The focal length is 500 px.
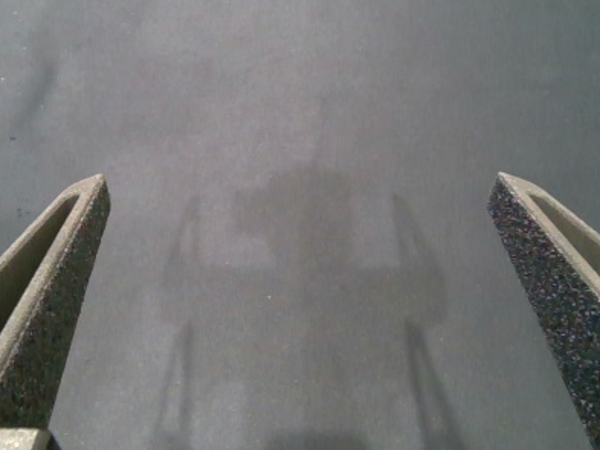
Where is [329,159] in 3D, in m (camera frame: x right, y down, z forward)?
(0.015, -0.035, 0.264)

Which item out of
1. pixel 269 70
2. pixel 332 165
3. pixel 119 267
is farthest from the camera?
pixel 269 70

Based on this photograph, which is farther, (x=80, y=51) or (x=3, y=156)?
(x=80, y=51)

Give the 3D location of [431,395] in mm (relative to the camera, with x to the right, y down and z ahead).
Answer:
(56, 74, 223)

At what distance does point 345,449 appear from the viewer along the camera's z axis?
213mm

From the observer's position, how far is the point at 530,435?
220mm

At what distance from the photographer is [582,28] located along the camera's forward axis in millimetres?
305

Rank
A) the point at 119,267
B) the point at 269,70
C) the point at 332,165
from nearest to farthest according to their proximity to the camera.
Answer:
the point at 119,267 → the point at 332,165 → the point at 269,70

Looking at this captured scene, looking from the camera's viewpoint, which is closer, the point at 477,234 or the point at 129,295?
the point at 129,295

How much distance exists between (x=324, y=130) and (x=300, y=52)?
55mm

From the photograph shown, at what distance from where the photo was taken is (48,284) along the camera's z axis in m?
0.086

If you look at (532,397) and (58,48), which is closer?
(532,397)

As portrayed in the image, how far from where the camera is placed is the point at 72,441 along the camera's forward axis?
207 mm

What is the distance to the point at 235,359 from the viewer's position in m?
0.224

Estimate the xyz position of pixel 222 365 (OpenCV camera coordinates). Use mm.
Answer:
(-36, 63, 223)

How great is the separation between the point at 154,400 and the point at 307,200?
11.9 centimetres

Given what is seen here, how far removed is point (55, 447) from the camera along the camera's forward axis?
0.211ft

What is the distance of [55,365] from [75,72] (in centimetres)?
24.0

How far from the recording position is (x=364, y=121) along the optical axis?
0.899 ft

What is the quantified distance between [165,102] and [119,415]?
164mm

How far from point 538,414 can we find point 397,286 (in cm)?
7.8

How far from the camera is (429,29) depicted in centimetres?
30.0

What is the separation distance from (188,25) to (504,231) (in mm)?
240
